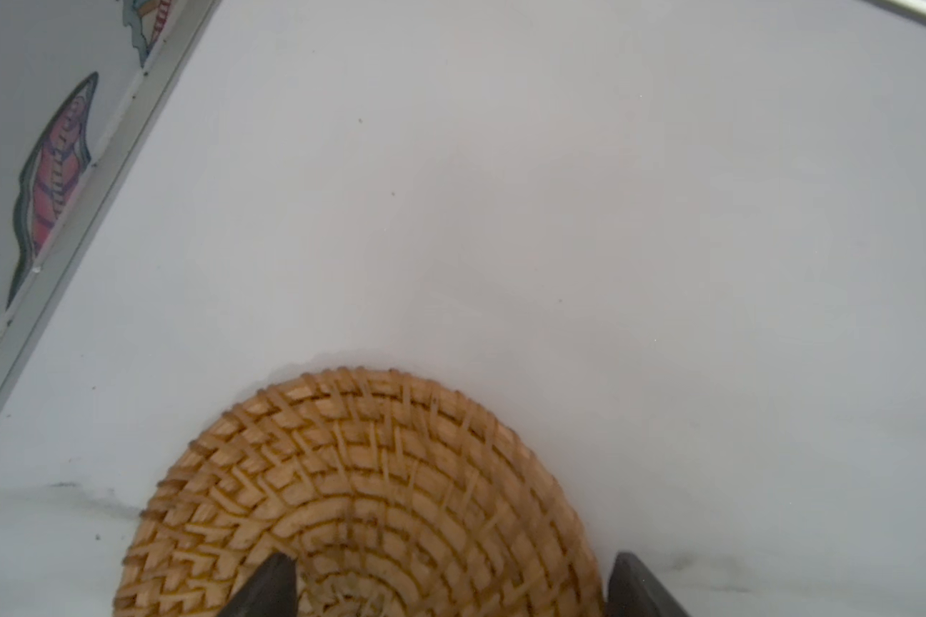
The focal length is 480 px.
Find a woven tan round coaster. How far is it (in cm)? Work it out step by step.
Location: (361, 472)
Edges: (126, 559), (594, 559)
Size in pixels = 594 - 126 = 468 px
Real size ≈ 10.6 cm
Distance from the camera = focal length · real size / size in pixels = 480 · 10.6 / 468 = 10.9 cm
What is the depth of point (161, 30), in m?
0.183
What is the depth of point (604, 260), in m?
0.109
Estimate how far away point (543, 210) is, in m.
0.112
